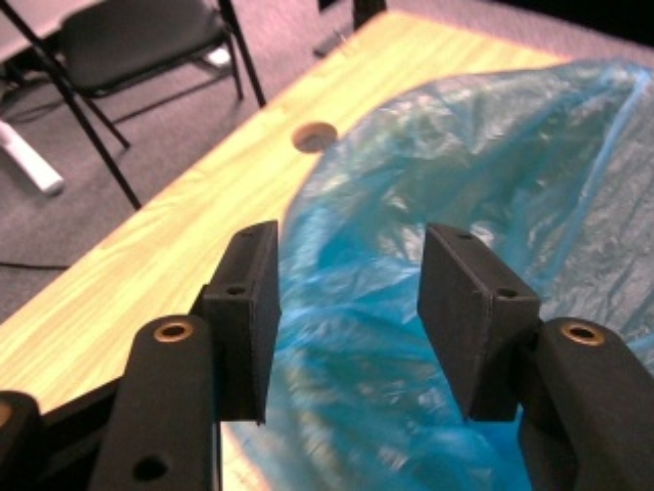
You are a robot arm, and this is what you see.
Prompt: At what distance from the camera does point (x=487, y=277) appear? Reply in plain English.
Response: The photo places point (x=487, y=277) at a depth of 0.081 m.

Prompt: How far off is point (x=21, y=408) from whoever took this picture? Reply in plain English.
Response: The estimated depth of point (x=21, y=408) from the camera is 0.055 m.

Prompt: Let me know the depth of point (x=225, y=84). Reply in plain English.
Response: The estimated depth of point (x=225, y=84) from the camera is 1.576 m.

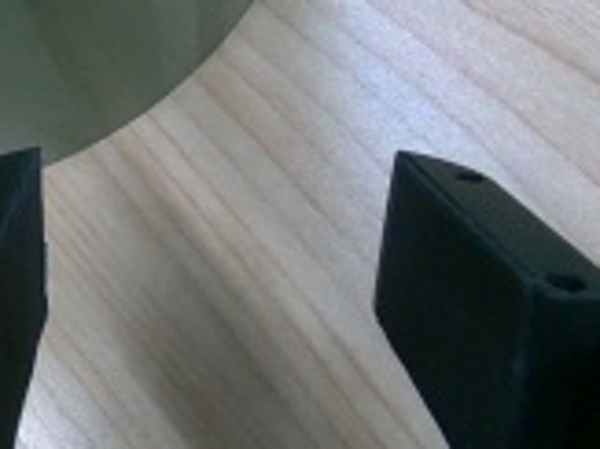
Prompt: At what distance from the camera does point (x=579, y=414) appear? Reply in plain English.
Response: The photo places point (x=579, y=414) at a depth of 0.080 m.

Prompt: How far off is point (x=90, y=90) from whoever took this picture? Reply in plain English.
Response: The estimated depth of point (x=90, y=90) from the camera is 0.133 m.

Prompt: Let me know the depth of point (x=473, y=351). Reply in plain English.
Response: The estimated depth of point (x=473, y=351) from the camera is 0.085 m.

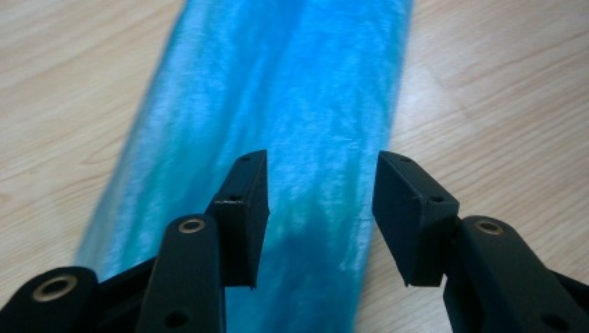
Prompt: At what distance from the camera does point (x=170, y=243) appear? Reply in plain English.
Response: The photo places point (x=170, y=243) at a depth of 0.065 m.

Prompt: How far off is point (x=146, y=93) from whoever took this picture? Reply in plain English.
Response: The estimated depth of point (x=146, y=93) from the camera is 0.154 m.

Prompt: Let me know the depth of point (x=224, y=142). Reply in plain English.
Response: The estimated depth of point (x=224, y=142) from the camera is 0.141 m.

